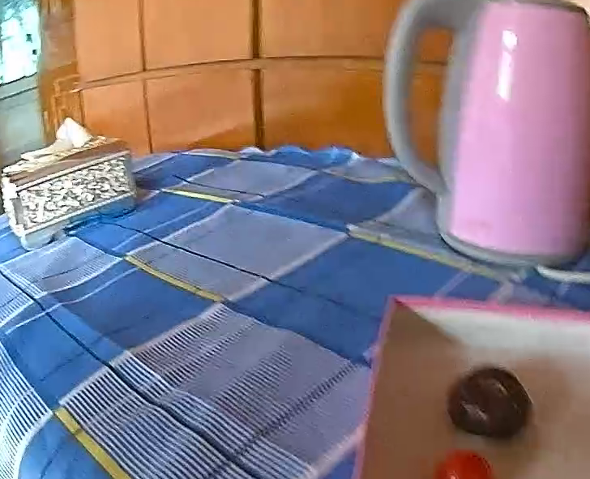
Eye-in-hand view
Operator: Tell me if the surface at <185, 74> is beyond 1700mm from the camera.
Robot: Nope.
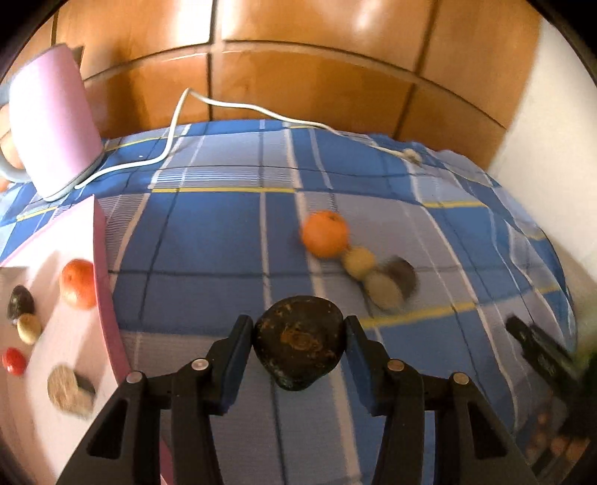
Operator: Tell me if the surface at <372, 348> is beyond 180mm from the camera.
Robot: Nope.
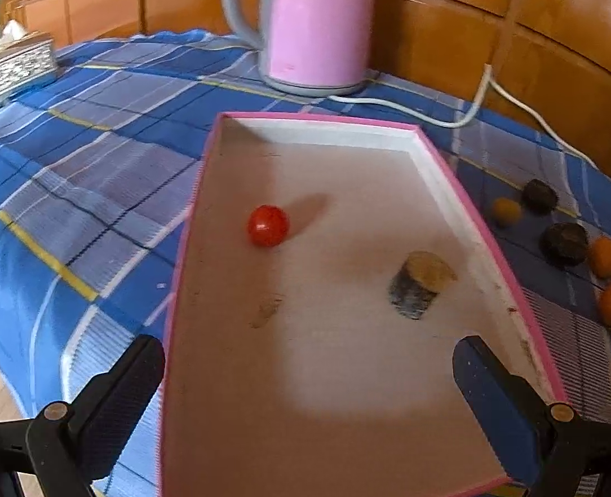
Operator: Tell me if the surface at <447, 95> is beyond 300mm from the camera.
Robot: Yep.
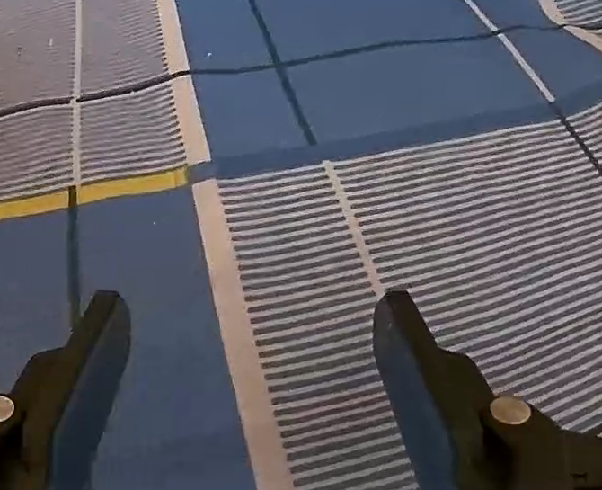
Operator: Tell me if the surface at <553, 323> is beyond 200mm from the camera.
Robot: Nope.
